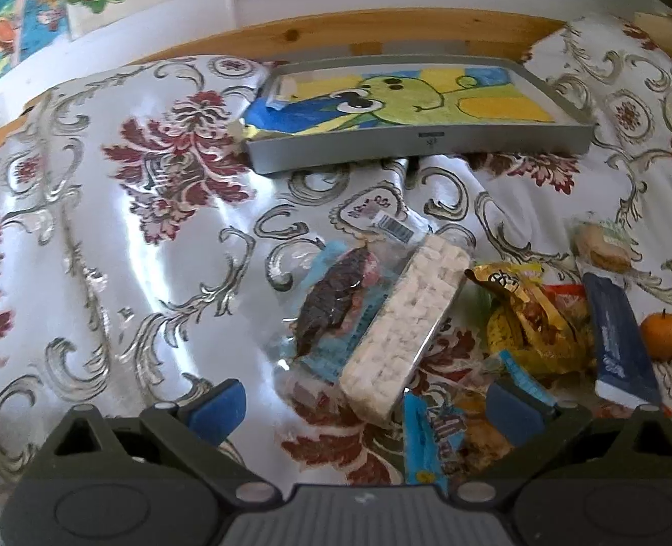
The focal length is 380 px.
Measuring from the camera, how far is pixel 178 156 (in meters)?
0.332

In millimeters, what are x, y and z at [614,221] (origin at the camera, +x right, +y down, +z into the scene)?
(259, -53, 281)

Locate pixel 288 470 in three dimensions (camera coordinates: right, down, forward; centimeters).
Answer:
(-2.7, 10.2, 17.6)

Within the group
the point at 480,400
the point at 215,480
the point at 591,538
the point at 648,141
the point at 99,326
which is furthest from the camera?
the point at 648,141

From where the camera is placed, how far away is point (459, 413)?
0.581 feet

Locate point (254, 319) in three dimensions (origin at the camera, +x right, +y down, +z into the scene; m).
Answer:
(-0.058, 0.032, 0.260)

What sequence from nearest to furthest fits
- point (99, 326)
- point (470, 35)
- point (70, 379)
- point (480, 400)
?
point (480, 400) < point (70, 379) < point (99, 326) < point (470, 35)

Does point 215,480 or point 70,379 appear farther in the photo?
point 70,379

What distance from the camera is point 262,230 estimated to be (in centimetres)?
30.2

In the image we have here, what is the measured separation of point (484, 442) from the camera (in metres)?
0.162

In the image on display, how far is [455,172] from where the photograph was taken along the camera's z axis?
31.1cm

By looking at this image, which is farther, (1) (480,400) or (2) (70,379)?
(2) (70,379)

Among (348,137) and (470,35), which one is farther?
(470,35)

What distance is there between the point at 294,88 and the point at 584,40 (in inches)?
16.77

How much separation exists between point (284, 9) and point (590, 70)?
1.536 feet

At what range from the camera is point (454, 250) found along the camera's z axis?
0.246 meters

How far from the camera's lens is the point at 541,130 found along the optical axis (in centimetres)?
30.5

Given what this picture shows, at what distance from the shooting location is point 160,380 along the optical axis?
20.4 cm

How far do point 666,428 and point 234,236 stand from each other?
0.277 m

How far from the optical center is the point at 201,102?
36.5 cm

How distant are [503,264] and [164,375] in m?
0.235

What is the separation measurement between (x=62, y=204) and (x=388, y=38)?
0.485 m

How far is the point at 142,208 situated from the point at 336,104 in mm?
271
